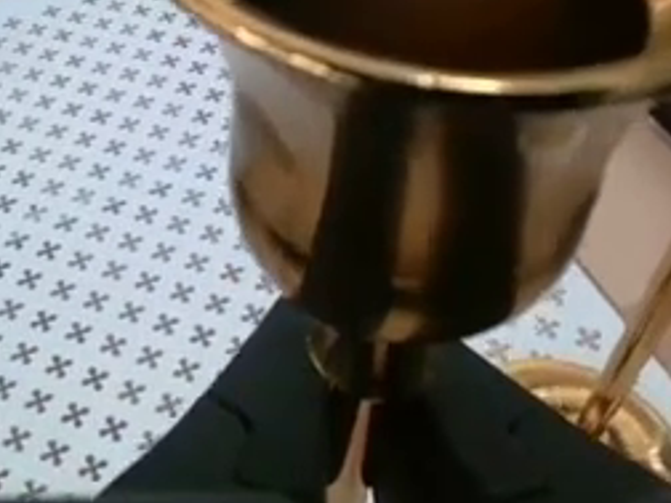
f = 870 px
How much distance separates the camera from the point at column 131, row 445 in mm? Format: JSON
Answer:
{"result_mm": 221}
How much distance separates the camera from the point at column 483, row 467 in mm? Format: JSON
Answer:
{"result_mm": 64}
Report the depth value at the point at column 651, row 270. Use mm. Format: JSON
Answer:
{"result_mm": 423}
